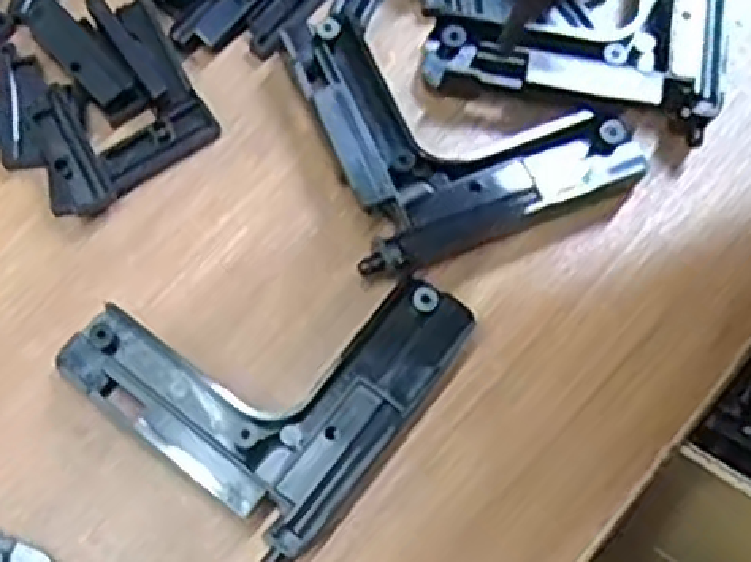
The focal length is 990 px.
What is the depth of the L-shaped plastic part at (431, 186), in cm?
25.5
